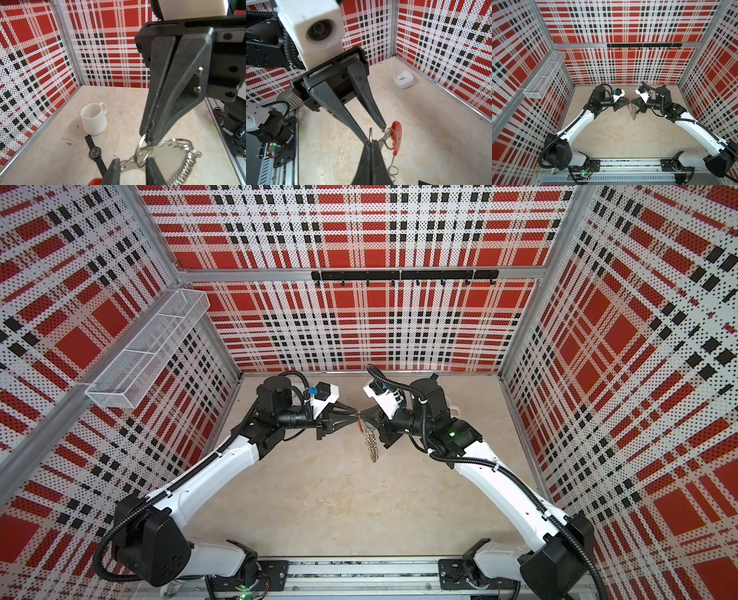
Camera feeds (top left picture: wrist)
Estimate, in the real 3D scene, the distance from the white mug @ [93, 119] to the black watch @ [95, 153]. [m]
0.108
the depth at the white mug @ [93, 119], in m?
0.455
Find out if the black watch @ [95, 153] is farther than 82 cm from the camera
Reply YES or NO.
NO
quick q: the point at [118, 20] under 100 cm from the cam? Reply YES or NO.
YES
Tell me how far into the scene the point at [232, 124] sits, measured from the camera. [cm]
38.9
